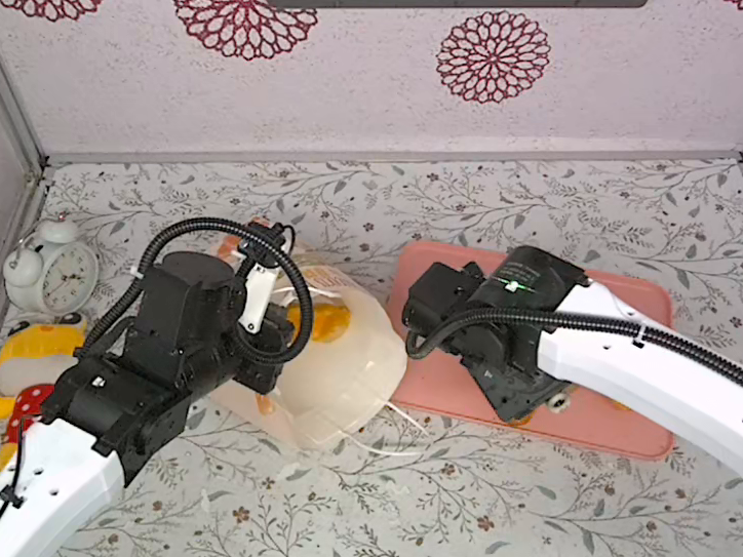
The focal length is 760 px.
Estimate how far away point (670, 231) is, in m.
1.151
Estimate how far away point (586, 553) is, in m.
0.856
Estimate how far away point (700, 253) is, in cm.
112.1
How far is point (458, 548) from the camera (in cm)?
86.1
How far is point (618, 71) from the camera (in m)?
1.169
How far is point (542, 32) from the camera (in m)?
1.117
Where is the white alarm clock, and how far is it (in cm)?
(56, 274), 99.9 cm
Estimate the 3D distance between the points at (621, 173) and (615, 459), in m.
0.492
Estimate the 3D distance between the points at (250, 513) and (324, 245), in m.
0.405
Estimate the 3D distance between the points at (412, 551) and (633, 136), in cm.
77.4
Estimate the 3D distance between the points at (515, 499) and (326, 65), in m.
0.666
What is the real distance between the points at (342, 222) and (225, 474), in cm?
41.8
